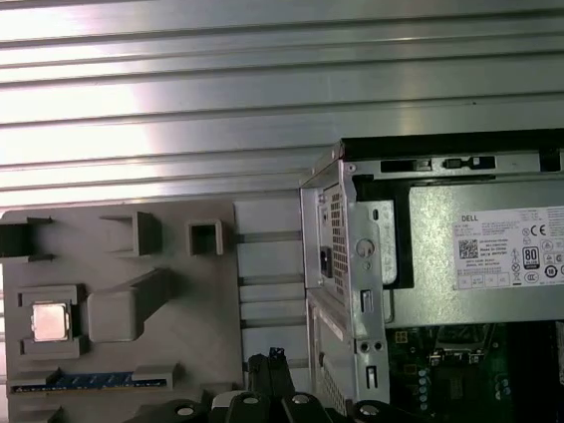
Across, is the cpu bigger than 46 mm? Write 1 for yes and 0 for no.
0
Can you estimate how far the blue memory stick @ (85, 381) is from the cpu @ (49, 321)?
Somewhere around 62 mm.
